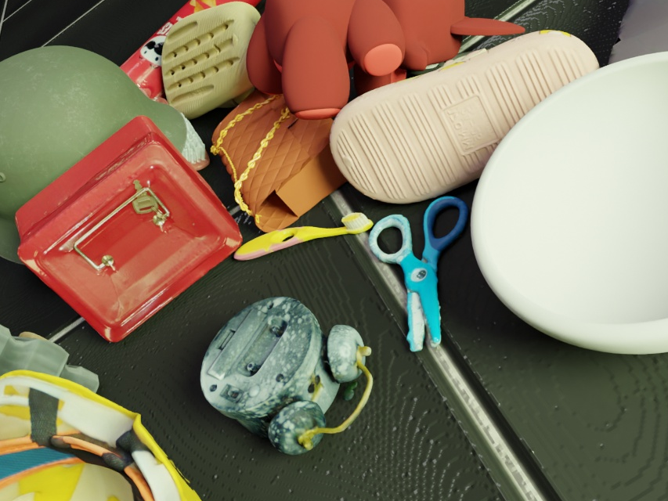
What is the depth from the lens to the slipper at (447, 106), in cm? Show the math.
Opposite edges: (335, 164), (599, 65)
True span across the view: about 21.1 cm
Span in pixels = sqrt((599 - 335)^2 + (164 - 65)^2) = 282 px
Focal length: about 720 px
Depth = focal length * true span / span in pixels = 720 * 21.1 / 282 = 53.9 cm
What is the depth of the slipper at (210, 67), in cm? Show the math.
Opposite edges: (209, 8), (209, 111)
True span across the view: about 11.5 cm
Span in pixels = 111 - 8 = 103 px
Depth = focal length * true span / span in pixels = 720 * 11.5 / 103 = 80.4 cm
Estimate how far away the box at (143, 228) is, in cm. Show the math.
Opposite edges: (48, 287), (197, 171)
True span across the view: about 17.0 cm
Span in pixels = sqrt((197 - 48)^2 + (287 - 171)^2) = 189 px
Depth = focal length * true span / span in pixels = 720 * 17.0 / 189 = 64.8 cm
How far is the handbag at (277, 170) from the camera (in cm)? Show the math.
Opposite edges: (238, 104), (317, 204)
True span across the view: about 11.9 cm
Span in pixels = sqrt((317 - 238)^2 + (204 - 104)^2) = 127 px
Depth = focal length * true span / span in pixels = 720 * 11.9 / 127 = 67.5 cm
